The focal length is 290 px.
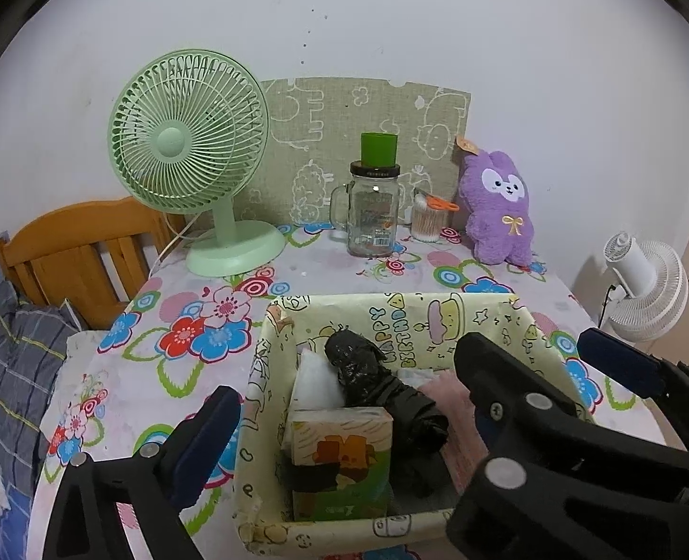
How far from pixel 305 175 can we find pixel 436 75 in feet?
1.024

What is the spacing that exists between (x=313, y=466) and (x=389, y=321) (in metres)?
0.117

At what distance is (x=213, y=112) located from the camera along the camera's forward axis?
0.257 metres

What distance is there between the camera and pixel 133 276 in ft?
1.904

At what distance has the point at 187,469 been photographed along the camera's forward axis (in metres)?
0.063

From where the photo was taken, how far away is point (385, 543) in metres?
0.077

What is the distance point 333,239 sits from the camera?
51.0 cm

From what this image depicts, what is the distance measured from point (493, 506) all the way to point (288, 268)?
415 mm

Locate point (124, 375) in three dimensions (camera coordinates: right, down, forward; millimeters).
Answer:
(-252, 100, 248)

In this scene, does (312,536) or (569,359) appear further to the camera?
(569,359)

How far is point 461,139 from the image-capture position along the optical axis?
0.473 metres

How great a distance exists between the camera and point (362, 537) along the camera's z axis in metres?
0.078

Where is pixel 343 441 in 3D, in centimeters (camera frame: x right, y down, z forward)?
(-0.1, 8.0, 13.0)

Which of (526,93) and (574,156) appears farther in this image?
(574,156)

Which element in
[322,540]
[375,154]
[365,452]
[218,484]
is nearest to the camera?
[322,540]

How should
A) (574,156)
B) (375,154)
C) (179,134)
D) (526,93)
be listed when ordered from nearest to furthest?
(179,134)
(375,154)
(526,93)
(574,156)

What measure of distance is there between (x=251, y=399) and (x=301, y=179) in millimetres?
467

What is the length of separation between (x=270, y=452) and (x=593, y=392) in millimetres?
340

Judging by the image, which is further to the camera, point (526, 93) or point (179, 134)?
point (526, 93)

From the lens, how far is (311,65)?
0.407 m

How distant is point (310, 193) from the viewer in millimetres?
543

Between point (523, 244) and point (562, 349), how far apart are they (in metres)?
0.211

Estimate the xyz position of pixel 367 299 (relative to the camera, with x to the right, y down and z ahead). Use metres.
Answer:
(0.016, 0.014, 0.204)
